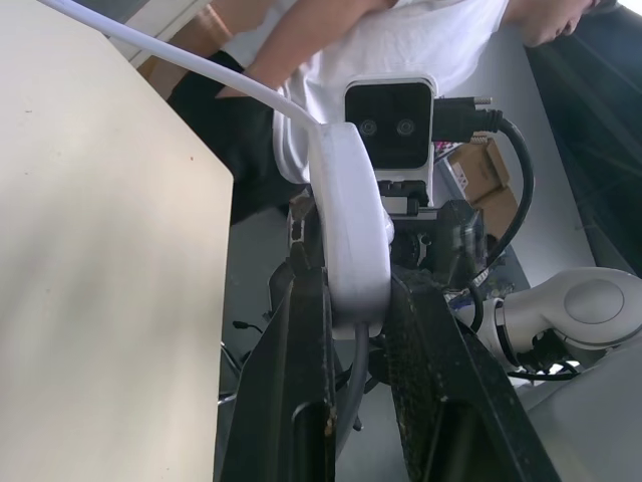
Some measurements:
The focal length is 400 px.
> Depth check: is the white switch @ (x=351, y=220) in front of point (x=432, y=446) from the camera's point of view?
No.
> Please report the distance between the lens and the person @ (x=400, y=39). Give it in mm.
775 mm.
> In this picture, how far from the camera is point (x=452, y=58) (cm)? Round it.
83 cm.
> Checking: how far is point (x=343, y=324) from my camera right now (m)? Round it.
0.09 m.
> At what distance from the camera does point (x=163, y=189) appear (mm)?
435 mm.
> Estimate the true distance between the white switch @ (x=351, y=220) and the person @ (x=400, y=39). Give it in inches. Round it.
32 in.
